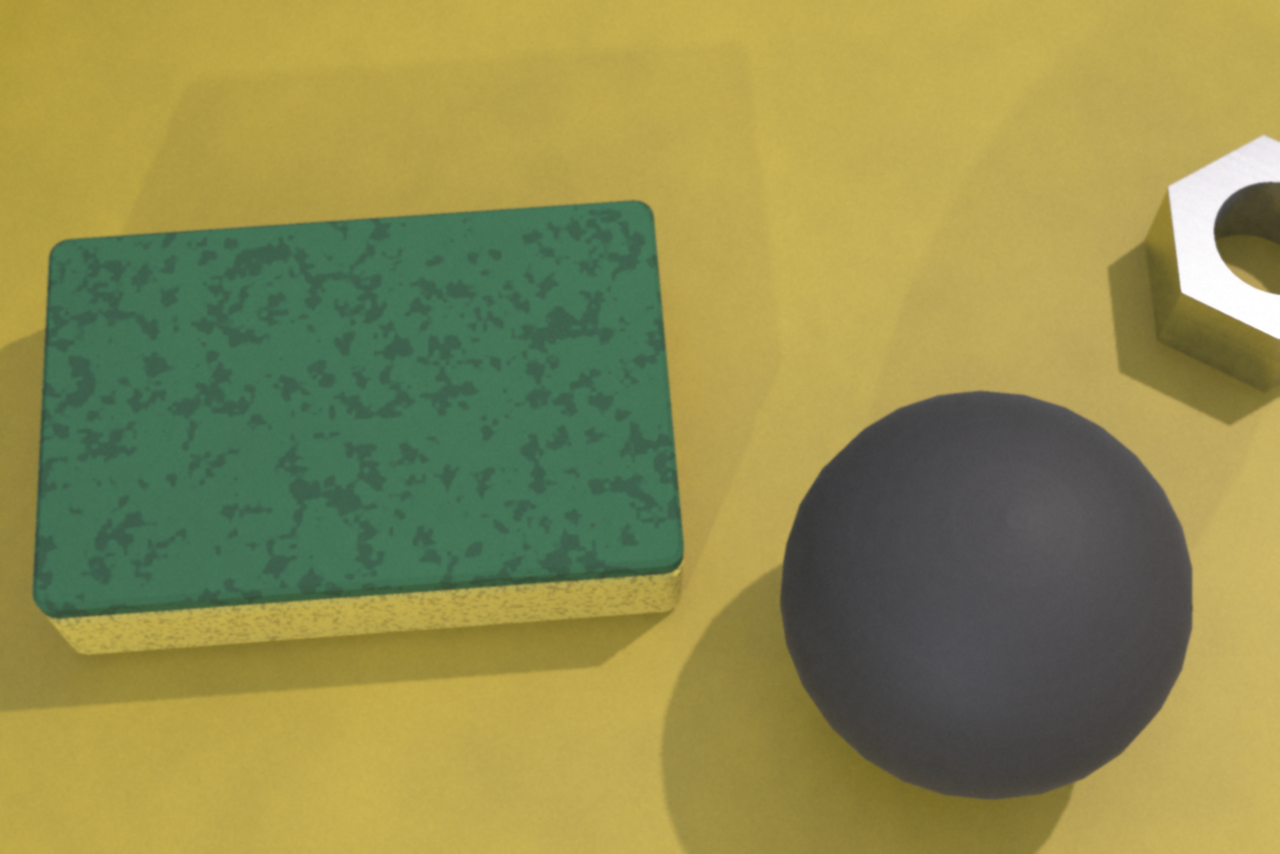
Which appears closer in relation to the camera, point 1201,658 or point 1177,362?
point 1201,658

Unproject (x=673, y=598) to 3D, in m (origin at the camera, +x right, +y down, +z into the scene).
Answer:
(0.006, 0.030, 0.359)

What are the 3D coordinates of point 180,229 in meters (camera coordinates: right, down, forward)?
(-0.091, -0.039, 0.399)

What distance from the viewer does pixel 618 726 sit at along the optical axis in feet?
1.172

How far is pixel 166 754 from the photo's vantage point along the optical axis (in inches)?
13.99

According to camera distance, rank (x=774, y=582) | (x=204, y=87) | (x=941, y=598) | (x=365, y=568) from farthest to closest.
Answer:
(x=204, y=87)
(x=774, y=582)
(x=365, y=568)
(x=941, y=598)

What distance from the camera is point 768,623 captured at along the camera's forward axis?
1.197 feet

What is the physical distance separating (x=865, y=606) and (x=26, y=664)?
0.510ft

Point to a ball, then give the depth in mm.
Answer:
(987, 595), 299 mm

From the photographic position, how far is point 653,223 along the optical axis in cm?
36.9

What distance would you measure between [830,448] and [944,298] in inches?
1.55

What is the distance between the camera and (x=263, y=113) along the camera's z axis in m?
0.409

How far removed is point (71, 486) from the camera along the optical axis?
1.139 ft

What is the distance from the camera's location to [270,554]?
0.342m

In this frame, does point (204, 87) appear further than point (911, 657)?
Yes

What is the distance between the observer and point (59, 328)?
0.360 metres

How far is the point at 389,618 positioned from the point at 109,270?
0.081 m

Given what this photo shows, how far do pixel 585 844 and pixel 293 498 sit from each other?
0.078 meters
